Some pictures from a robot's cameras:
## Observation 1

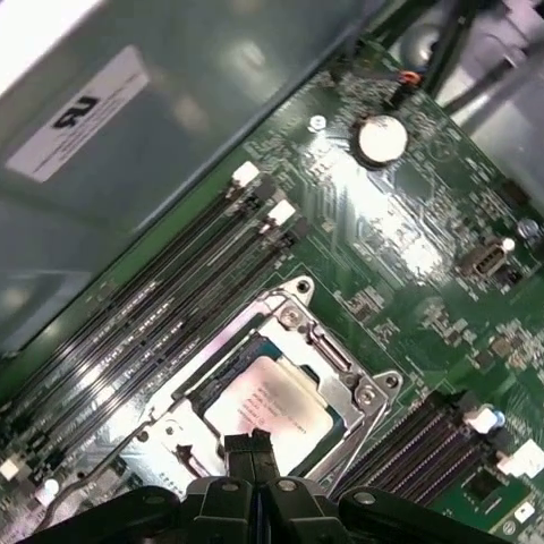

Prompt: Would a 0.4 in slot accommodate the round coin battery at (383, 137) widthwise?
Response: No.

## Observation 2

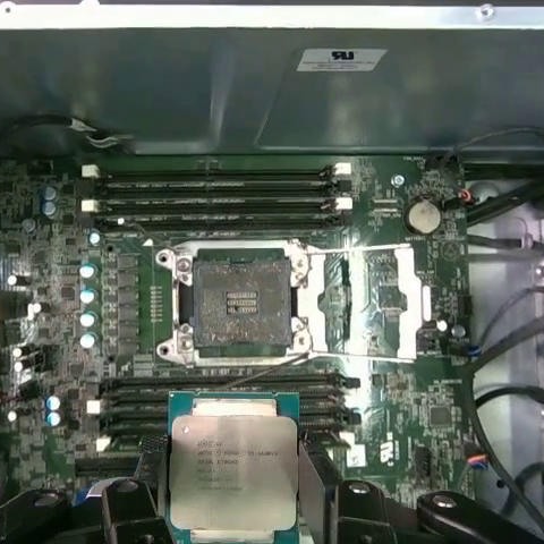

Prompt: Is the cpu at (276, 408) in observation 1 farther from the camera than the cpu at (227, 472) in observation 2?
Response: Yes.

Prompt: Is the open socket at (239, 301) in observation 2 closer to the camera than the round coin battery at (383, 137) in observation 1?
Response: No.

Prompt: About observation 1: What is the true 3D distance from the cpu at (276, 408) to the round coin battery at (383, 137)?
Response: 5 in.

